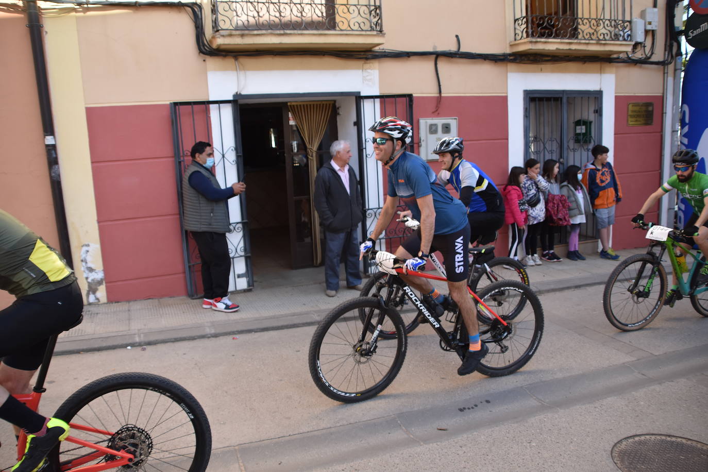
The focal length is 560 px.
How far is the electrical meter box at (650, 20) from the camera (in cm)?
909.4
